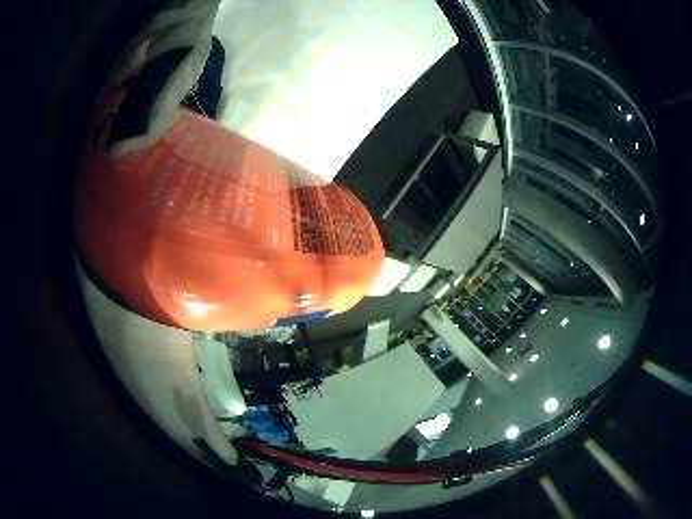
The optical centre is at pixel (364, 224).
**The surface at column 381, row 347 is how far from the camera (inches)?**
Close to 112.4 inches.

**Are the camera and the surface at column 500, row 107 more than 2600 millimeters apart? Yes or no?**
no

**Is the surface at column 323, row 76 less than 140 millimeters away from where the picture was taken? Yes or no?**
no

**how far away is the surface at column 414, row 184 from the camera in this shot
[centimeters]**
It's roughly 153.4 centimeters from the lens.

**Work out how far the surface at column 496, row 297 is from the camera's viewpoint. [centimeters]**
Depth: 365.1 centimeters.

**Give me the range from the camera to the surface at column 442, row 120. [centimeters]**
I'd estimate 134.5 centimeters.

